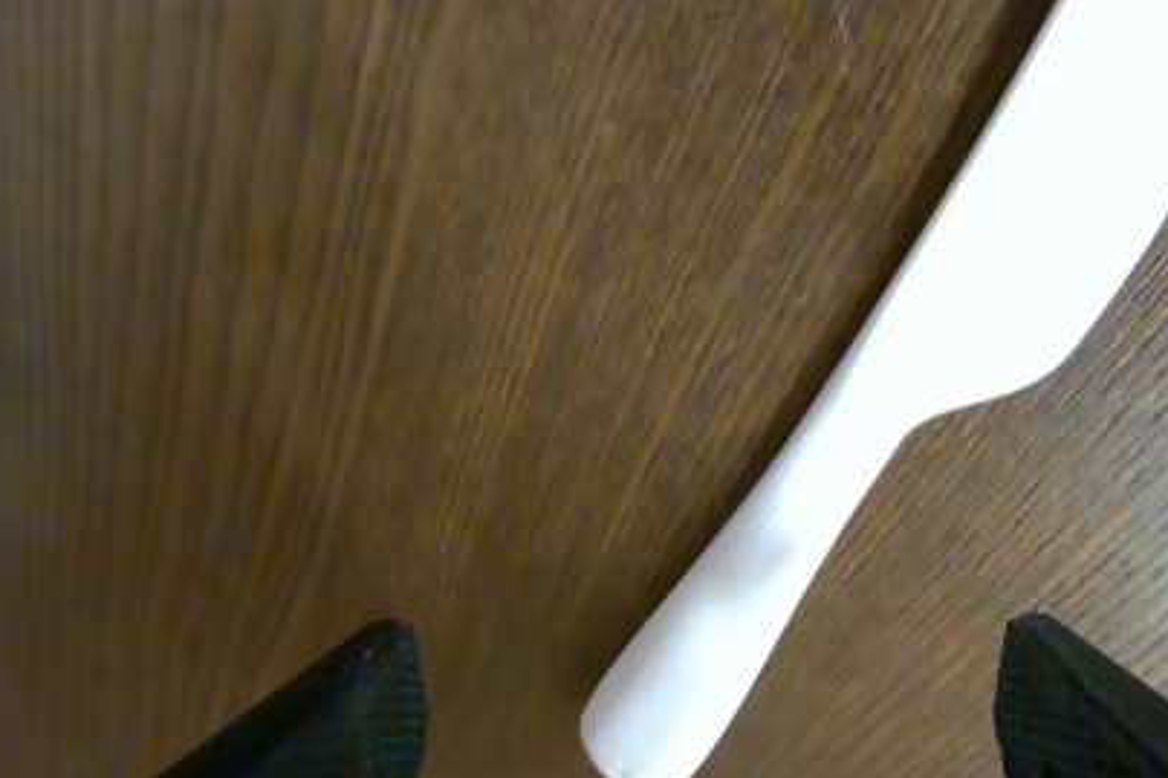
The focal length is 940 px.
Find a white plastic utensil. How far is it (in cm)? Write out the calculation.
Pixel: (1033, 244)
Edge pixels: (909, 256), (1062, 355)
Span in pixels = sqrt((1062 - 909)**2 + (355 - 256)**2) = 182 px
Physical span ~ 2.2 cm
Distance = focal length * physical span / span in pixels = 940 * 2.2 / 182 = 11.4 cm
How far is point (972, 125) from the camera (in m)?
0.104
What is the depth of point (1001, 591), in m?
0.134
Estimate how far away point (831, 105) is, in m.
0.107
